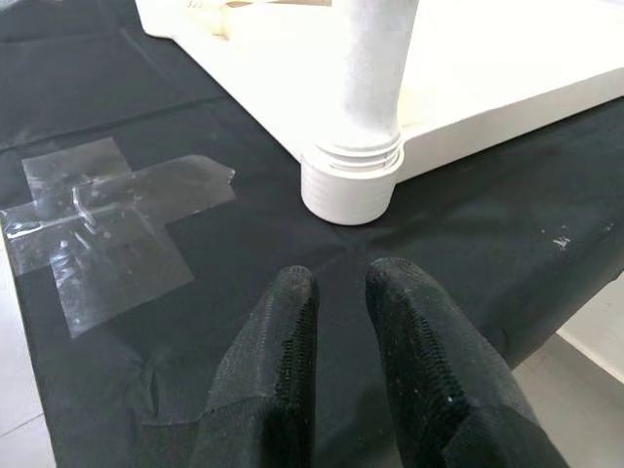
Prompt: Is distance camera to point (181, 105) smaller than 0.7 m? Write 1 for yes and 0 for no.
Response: 1

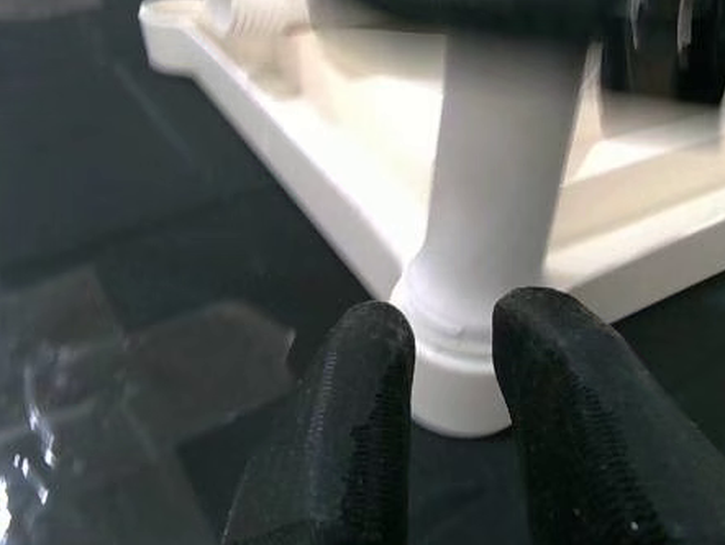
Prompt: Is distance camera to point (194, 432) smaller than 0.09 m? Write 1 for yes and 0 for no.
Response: 0

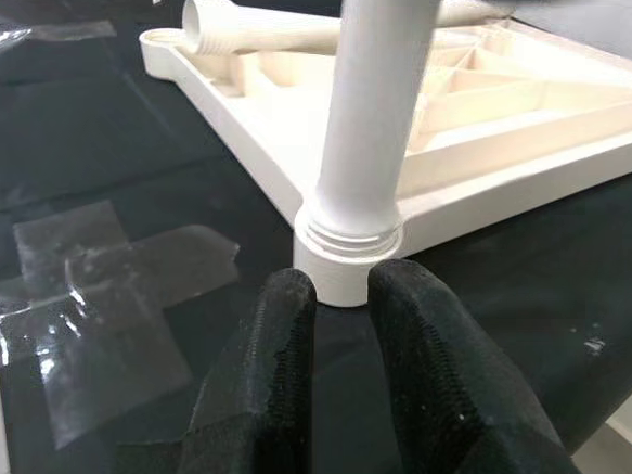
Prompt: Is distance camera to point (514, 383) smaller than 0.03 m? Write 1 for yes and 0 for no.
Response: 0

